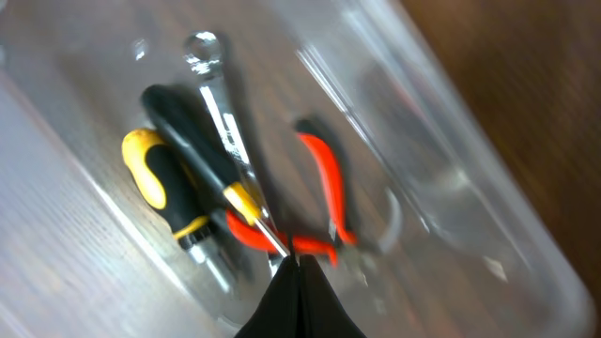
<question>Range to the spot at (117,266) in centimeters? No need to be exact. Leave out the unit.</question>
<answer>20</answer>
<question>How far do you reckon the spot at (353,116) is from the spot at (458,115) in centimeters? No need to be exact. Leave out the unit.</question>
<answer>7</answer>
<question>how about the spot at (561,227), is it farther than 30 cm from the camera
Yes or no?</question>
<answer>no</answer>
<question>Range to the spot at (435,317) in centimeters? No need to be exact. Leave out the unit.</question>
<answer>21</answer>
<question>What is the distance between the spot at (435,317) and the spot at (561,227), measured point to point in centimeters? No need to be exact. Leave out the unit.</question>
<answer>11</answer>
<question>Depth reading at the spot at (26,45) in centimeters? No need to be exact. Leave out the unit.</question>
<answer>19</answer>
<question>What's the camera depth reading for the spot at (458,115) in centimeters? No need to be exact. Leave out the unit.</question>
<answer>20</answer>
